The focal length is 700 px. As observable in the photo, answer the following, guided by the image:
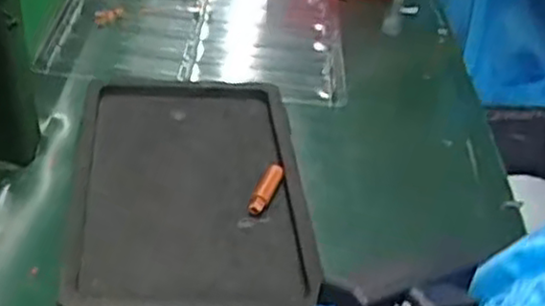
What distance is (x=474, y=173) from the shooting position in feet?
1.847

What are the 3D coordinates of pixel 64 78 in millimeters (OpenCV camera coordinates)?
(-181, -65, 600)

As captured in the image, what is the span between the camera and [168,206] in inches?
18.38

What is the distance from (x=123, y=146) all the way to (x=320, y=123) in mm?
178

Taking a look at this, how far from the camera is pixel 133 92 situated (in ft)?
1.912

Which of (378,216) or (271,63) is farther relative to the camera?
(271,63)

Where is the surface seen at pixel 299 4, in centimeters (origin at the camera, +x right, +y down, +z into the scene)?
(2.3, -15.1, 75.6)

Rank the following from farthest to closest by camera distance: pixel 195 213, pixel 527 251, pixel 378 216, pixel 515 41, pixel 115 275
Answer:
pixel 515 41, pixel 378 216, pixel 195 213, pixel 115 275, pixel 527 251

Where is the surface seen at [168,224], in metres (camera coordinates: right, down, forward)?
(-0.068, 0.046, 0.452)

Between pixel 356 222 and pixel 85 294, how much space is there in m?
0.203

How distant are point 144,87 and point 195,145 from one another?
98 millimetres

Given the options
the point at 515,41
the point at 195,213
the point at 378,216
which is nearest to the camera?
the point at 195,213

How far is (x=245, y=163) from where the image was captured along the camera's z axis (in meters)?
0.525

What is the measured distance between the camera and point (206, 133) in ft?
1.788

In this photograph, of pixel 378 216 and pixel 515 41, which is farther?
pixel 515 41

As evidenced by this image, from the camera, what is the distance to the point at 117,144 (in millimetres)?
509

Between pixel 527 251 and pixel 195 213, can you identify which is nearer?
pixel 527 251

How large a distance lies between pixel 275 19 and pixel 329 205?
0.275 m

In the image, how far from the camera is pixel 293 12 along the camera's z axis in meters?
0.746

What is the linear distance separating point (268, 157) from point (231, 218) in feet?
0.265

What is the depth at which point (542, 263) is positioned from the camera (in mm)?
342

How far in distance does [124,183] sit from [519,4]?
1.837 feet

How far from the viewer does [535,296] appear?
32.6cm
